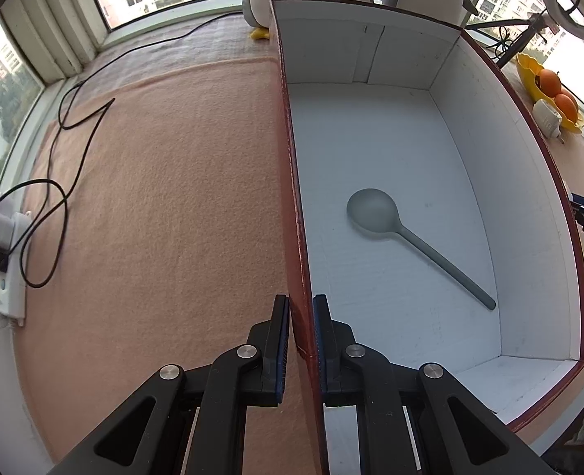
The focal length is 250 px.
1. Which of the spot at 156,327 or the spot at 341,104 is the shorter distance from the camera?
The spot at 156,327
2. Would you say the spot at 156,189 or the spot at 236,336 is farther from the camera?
The spot at 156,189
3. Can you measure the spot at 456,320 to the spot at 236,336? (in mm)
174 millimeters
